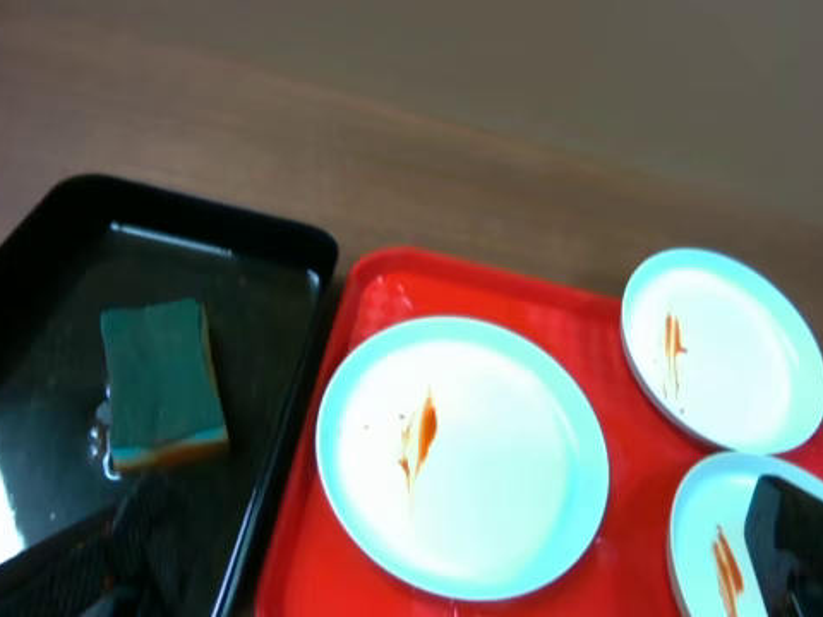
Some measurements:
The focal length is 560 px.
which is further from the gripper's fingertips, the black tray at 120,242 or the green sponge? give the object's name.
black tray
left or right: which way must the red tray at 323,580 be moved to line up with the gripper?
right
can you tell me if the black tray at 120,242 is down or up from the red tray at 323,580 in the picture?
up
